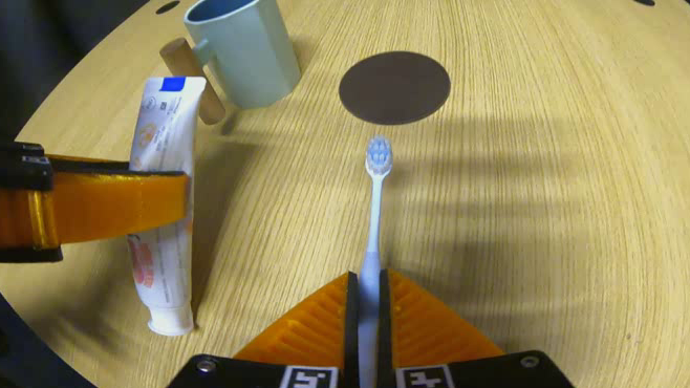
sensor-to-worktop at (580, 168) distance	0.18 m
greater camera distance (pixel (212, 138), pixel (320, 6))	Pixel (320, 6)
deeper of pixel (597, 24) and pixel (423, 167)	Pixel (597, 24)
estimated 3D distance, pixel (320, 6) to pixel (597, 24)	0.33 m
